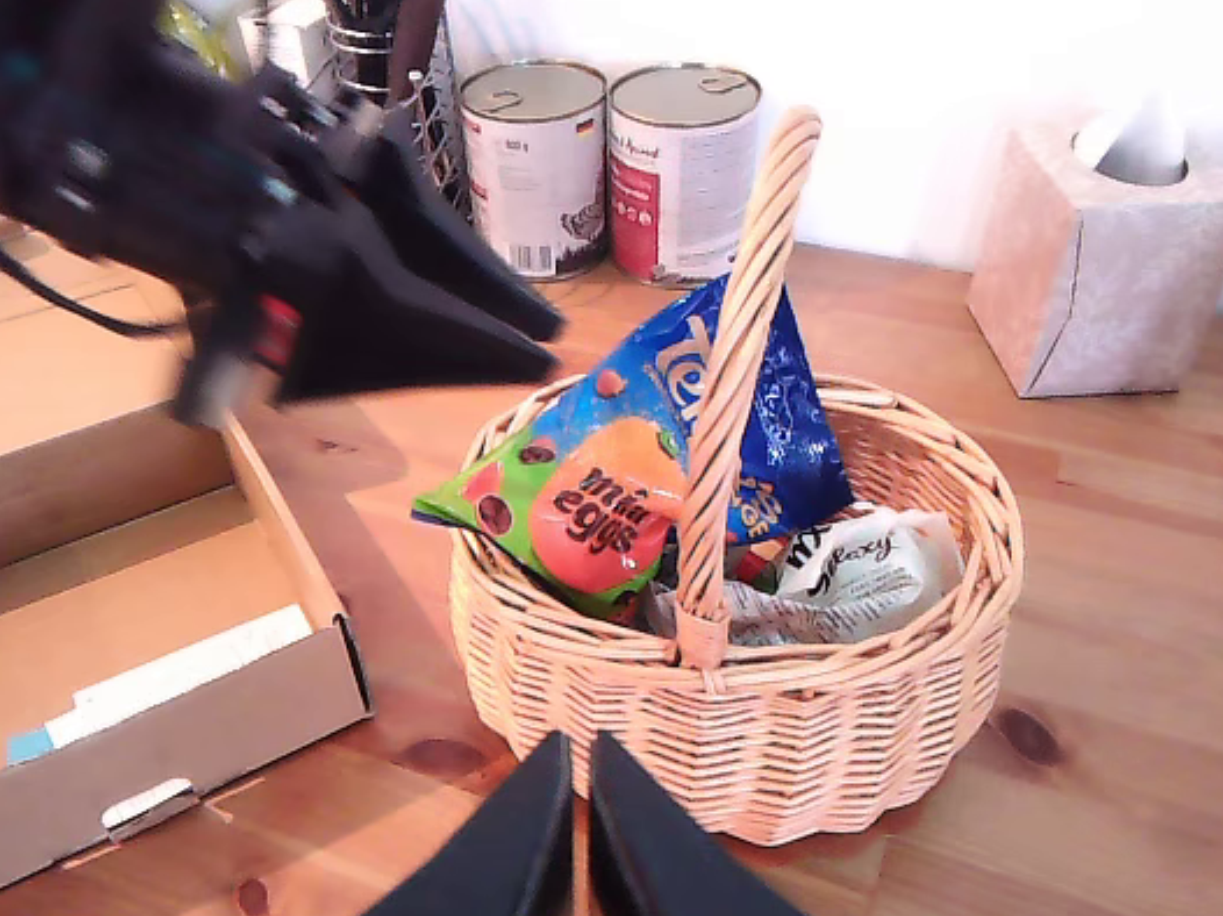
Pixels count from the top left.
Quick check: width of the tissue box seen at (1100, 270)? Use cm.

About 13.4 centimeters across.

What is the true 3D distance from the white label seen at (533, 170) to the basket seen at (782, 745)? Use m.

About 0.481 meters.

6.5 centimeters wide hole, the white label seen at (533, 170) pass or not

no

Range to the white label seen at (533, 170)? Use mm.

Close to 700 millimeters.

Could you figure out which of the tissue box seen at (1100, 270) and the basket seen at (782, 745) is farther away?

The tissue box lies farther out.

